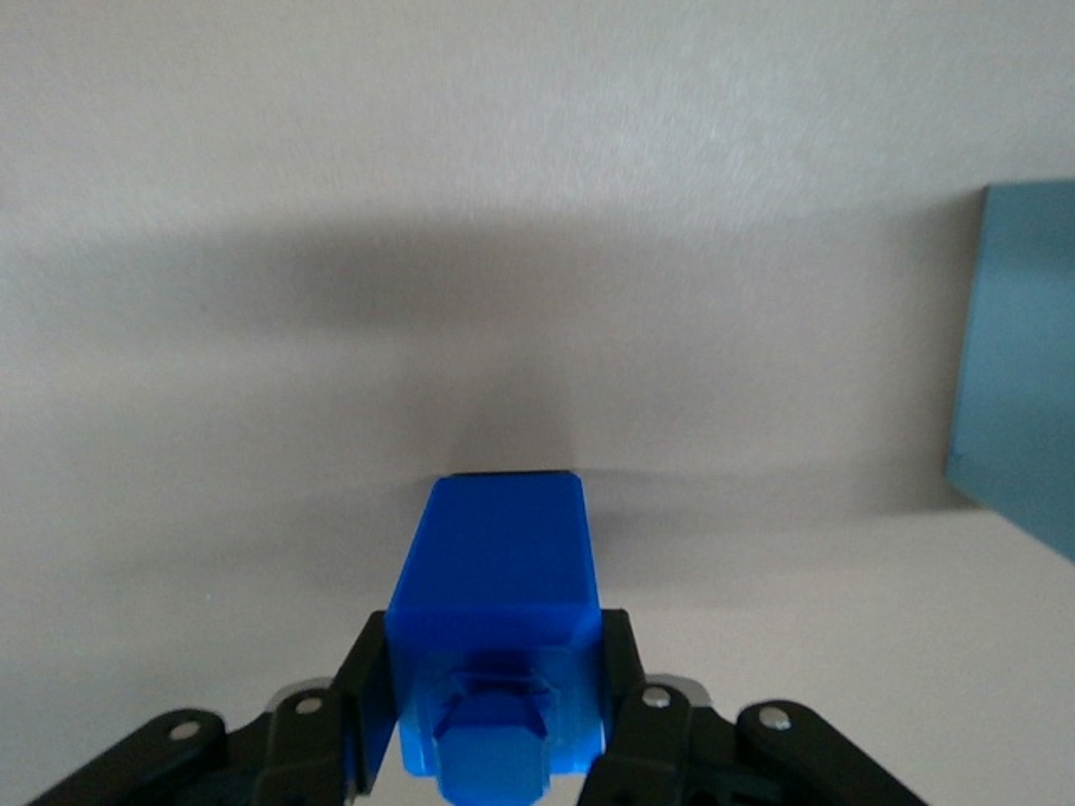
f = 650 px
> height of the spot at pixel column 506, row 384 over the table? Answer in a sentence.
It's 0.000 metres up.
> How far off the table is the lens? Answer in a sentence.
The camera is at 0.189 metres.
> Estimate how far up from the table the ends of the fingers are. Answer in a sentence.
The tips are 0.056 metres up.
